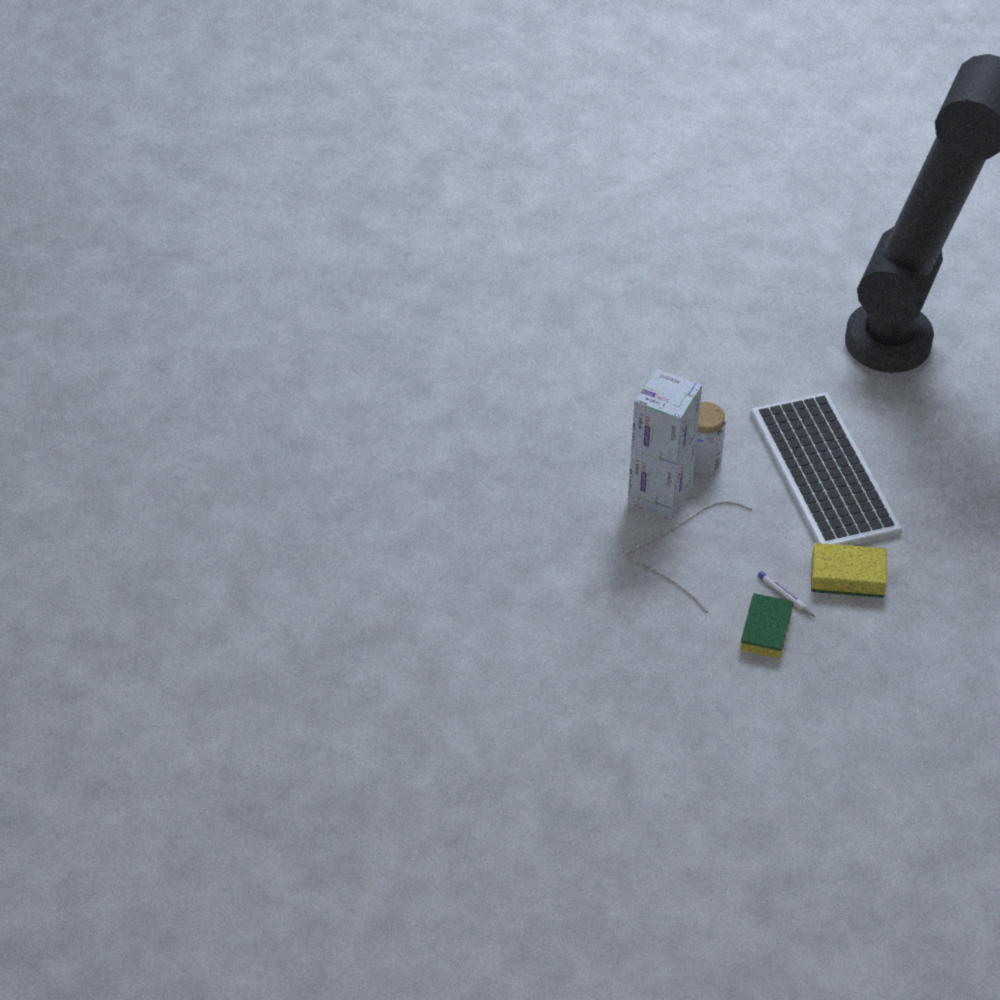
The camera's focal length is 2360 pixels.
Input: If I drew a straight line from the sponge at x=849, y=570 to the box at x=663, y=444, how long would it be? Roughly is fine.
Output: 1 ft
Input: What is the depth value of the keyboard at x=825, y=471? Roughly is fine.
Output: 12 ft
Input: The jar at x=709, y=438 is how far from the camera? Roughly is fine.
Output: 12 ft
